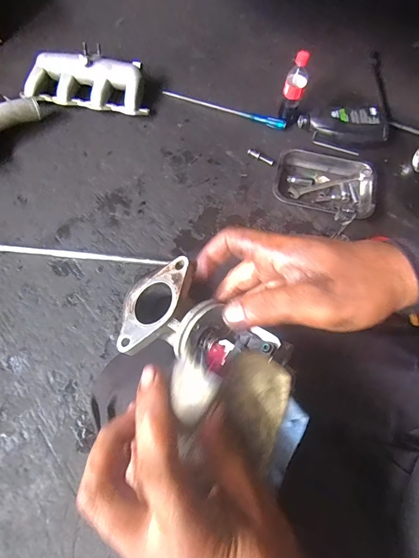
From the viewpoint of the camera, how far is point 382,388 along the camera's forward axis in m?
0.329

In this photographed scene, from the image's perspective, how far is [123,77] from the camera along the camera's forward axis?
0.977 metres

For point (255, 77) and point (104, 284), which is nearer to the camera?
point (104, 284)

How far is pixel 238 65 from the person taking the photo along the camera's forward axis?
1.121 meters

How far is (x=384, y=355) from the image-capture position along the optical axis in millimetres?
328

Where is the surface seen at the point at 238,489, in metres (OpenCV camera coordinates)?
(0.017, 0.122, 0.195)

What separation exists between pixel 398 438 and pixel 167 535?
26.2cm

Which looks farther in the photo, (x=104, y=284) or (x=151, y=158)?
(x=151, y=158)

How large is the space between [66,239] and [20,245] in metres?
0.116

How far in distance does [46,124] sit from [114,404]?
0.984 m

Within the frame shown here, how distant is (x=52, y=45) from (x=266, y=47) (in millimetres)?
740

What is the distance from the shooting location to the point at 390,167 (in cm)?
93.6

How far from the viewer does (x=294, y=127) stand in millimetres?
964

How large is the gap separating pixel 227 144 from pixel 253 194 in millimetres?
189

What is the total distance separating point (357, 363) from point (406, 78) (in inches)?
43.28

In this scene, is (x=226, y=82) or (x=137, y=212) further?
(x=226, y=82)

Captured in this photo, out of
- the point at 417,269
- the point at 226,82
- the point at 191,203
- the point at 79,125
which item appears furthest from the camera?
the point at 226,82

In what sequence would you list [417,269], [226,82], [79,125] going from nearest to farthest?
[417,269] < [79,125] < [226,82]

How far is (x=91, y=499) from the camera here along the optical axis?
0.592ft

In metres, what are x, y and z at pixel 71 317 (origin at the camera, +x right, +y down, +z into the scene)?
(-0.318, 0.090, 0.779)

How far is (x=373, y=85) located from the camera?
1.048 m

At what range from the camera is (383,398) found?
330 mm

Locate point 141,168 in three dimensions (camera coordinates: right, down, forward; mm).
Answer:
(-187, -305, 932)
